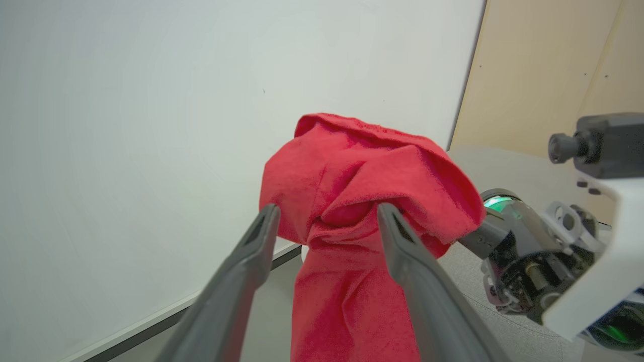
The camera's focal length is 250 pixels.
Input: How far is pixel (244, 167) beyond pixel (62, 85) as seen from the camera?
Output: 28cm
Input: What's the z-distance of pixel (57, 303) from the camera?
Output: 47cm
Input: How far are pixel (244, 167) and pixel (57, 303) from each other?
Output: 49cm
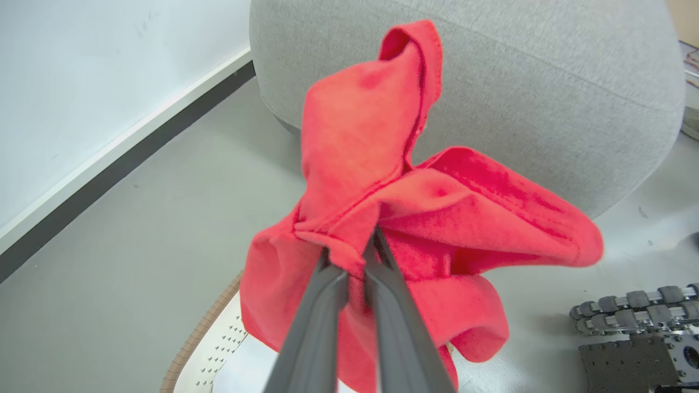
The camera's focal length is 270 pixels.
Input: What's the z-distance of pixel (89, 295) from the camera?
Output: 41cm
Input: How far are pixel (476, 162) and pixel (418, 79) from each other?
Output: 5cm
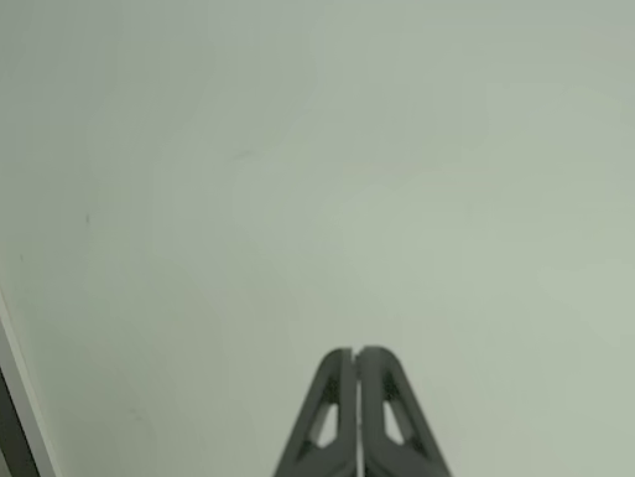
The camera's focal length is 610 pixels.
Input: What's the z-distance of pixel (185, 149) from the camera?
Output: 65cm
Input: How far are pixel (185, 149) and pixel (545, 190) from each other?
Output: 38cm
